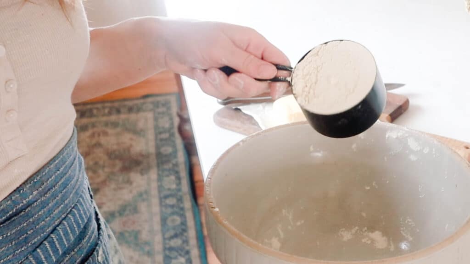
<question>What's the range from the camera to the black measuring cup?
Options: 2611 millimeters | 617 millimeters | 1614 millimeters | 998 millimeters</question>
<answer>617 millimeters</answer>
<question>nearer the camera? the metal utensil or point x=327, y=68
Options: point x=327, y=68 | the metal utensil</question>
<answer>point x=327, y=68</answer>
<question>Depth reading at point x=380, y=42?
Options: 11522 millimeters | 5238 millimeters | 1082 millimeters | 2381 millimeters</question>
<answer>1082 millimeters</answer>
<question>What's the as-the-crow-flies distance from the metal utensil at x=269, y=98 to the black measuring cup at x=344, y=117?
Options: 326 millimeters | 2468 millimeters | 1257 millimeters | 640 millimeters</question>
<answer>326 millimeters</answer>
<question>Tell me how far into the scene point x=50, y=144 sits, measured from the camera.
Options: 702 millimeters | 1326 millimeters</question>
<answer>702 millimeters</answer>
